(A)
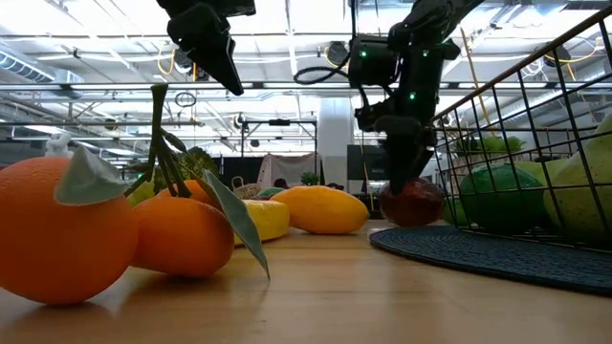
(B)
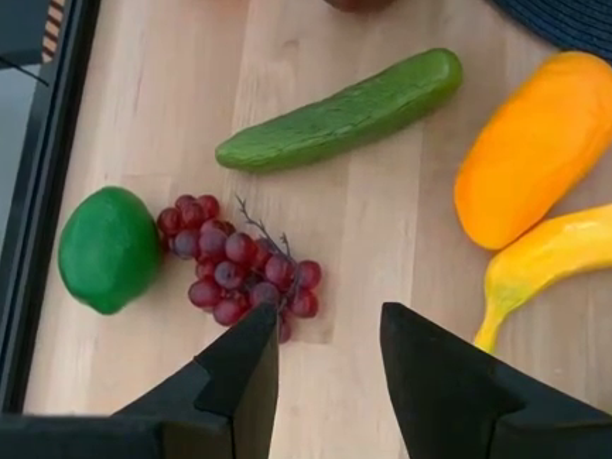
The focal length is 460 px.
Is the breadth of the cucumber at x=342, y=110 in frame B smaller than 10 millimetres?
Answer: No.
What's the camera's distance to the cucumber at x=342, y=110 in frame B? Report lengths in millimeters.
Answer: 281 millimetres.
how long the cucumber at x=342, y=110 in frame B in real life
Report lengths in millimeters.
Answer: 155 millimetres.
